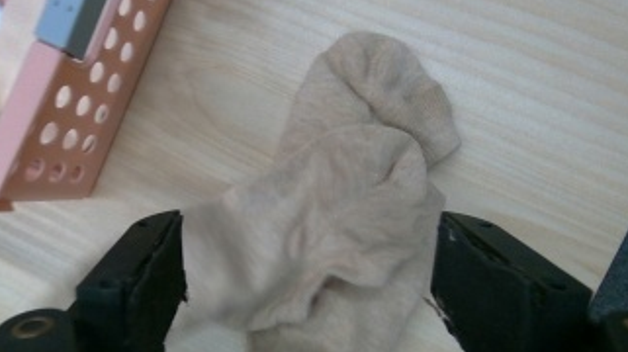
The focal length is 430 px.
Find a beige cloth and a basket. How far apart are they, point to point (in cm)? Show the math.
Beige cloth: at (310, 245), depth: about 19.5 cm
Basket: at (40, 161), depth: about 16.4 cm
Difference across the image: about 11.3 cm
Depth difference = 19.5 - 16.4 = 3.1 cm
Straight-line distance = sqrt(difference across the image^2 + depth difference^2) = sqrt(11.3^2 + 3.1^2) = 11.7 cm
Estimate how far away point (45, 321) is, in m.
0.066
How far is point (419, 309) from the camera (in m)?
0.199
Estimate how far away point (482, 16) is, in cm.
19.3
